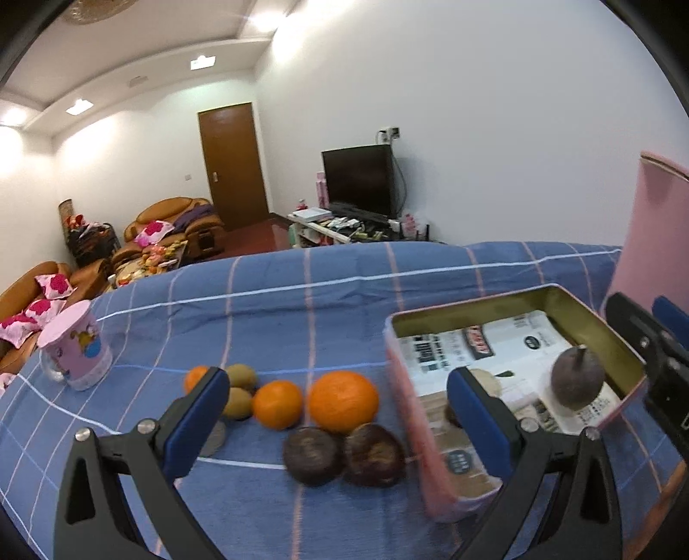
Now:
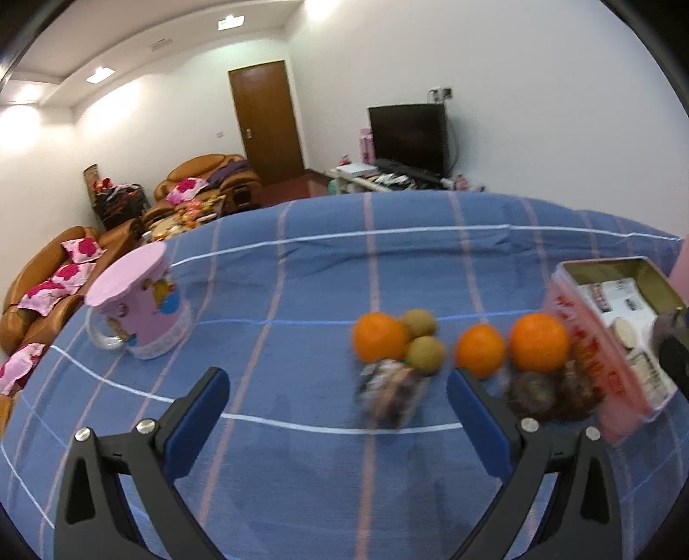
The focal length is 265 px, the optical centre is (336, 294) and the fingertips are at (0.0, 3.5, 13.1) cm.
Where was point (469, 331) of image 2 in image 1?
[268, 385]
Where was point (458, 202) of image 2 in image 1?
[310, 260]
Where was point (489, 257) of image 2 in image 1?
[336, 311]
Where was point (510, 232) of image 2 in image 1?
[361, 284]
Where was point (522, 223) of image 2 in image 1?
[378, 273]
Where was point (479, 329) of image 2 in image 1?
[278, 384]
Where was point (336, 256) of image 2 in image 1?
[205, 316]
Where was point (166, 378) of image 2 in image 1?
[88, 405]
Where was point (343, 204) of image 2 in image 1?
[218, 270]
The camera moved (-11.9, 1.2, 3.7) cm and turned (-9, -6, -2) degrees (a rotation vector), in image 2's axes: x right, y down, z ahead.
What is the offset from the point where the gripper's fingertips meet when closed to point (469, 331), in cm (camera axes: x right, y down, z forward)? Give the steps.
Same point in image 1: (268, 385)
Lens distortion: too large to triangulate
Depth by eye ≈ 15.4 cm
Right of the camera ≈ 8.5 cm
Down from the camera ≈ 2.3 cm
From the fingertips = (right, down, depth) − fingertips = (8.5, 2.3, 15.4) − (0.0, 3.5, 13.1) = (8.5, -1.2, 2.3) cm
Between the fingers? no
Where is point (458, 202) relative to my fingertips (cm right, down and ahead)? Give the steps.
Same point in image 1: (310, 260)
Lens distortion: too large to triangulate
Depth by eye ≈ 23.5 cm
Right of the camera ≈ 12.4 cm
Down from the camera ≈ -9.3 cm
From the fingertips = (right, down, depth) − fingertips = (12.4, -9.3, 23.5) − (0.0, 3.5, 13.1) = (12.4, -12.8, 10.4) cm
Between the fingers? no
